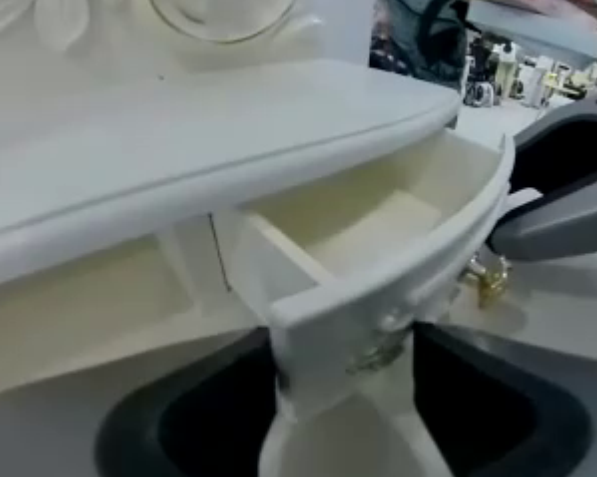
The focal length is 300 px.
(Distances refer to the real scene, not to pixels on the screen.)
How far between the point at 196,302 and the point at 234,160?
9.8cm

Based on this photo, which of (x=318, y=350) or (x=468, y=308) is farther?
(x=468, y=308)

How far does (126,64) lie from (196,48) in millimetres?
44

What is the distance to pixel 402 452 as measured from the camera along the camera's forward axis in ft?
0.358

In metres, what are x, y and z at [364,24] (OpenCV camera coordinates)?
(0.068, -0.238, 0.276)

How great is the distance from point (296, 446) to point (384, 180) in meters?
0.138

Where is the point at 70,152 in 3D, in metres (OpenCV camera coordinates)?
(-0.078, -0.026, 0.089)

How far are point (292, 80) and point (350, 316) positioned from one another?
145 millimetres

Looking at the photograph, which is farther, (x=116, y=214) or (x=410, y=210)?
(x=410, y=210)

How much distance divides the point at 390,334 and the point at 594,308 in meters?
0.170

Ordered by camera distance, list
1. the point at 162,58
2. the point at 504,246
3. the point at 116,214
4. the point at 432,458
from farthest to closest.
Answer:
the point at 162,58
the point at 504,246
the point at 432,458
the point at 116,214

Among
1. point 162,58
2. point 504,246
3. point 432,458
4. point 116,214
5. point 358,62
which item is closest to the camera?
point 116,214

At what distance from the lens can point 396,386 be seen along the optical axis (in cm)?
14.1

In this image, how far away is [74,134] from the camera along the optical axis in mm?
100

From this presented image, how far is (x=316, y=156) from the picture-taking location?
0.095m

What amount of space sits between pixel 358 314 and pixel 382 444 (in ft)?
0.250

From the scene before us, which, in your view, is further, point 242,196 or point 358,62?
point 358,62

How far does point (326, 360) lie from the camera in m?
0.085

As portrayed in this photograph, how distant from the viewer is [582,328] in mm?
134

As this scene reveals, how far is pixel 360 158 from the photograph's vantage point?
0.349 feet

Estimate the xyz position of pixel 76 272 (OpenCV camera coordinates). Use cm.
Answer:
(-13.5, 2.4, 17.0)

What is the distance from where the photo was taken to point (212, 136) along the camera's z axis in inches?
3.83

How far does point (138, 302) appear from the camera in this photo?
16.0 centimetres
